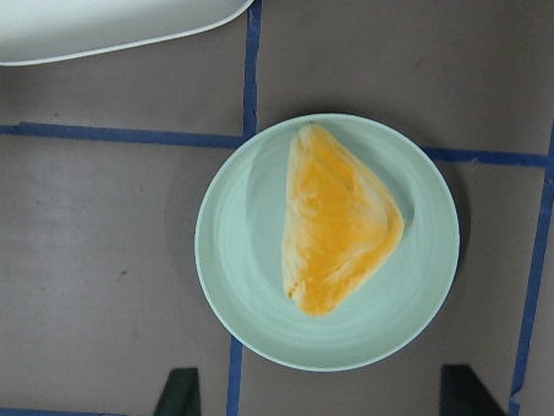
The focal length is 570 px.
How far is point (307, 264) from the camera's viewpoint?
1.343 feet

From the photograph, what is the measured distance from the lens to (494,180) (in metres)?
0.44

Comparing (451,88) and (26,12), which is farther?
(451,88)

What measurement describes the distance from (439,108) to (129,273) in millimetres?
275

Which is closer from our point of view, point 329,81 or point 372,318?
point 329,81

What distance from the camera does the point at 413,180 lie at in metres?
0.43

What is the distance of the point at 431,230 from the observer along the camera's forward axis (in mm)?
436

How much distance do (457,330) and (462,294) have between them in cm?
3.2

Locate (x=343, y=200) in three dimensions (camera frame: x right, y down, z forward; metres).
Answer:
(0.046, -0.006, 0.394)

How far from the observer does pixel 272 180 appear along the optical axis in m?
0.43

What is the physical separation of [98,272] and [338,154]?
8.38 inches

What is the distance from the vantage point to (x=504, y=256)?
45.3 cm

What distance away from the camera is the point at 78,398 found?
47.8 cm

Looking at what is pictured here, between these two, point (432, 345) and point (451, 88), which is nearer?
point (451, 88)

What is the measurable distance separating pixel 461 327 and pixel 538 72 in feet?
0.69

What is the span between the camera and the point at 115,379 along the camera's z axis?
47.4 centimetres

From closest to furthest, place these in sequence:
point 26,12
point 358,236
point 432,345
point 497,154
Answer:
point 26,12, point 358,236, point 497,154, point 432,345

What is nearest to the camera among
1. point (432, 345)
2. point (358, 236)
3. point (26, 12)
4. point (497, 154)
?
point (26, 12)

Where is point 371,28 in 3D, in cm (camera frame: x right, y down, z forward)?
(7.0, -13.3, 41.4)

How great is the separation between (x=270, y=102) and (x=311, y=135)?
4.8 cm

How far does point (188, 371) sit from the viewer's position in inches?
18.62

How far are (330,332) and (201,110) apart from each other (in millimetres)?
203

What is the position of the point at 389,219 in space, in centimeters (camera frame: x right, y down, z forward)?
(8.1, 0.8, 40.7)
